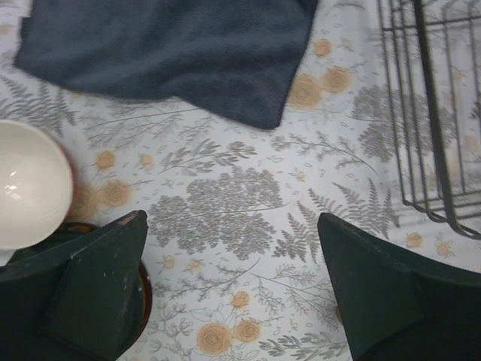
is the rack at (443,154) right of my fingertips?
yes
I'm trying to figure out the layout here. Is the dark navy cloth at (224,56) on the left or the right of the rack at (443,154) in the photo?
left
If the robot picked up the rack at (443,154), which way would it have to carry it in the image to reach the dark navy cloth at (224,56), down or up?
up
